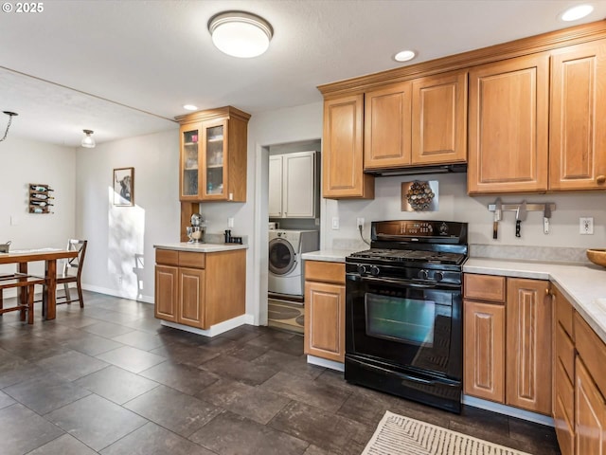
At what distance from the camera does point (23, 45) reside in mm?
2266

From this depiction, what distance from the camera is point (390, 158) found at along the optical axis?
2.56 m

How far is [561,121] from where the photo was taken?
2033 mm

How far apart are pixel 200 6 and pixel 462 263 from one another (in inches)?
88.2

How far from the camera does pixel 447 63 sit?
235cm

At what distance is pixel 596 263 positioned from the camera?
194 centimetres

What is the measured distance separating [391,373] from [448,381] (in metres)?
0.36

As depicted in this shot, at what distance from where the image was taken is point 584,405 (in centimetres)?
119

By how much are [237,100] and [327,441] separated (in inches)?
118

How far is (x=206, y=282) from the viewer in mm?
3283

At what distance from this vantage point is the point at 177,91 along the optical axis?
306 centimetres

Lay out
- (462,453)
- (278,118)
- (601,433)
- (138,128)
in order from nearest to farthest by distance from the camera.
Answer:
1. (601,433)
2. (462,453)
3. (278,118)
4. (138,128)

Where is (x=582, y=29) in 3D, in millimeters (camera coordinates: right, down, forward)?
(1701, -1200, 1960)

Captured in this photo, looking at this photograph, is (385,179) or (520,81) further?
(385,179)

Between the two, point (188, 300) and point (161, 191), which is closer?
point (188, 300)

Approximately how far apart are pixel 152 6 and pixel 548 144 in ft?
8.35

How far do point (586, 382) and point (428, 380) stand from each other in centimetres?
106

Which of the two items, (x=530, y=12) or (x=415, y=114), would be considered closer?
(x=530, y=12)

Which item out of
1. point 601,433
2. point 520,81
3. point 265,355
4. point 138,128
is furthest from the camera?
point 138,128

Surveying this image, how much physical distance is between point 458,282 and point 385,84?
163 centimetres

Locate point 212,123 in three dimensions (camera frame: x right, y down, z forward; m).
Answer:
(-1.02, -1.17, 3.63)

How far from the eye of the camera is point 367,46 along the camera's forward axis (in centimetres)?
223

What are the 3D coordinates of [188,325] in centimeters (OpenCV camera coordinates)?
(-121, 104, 342)
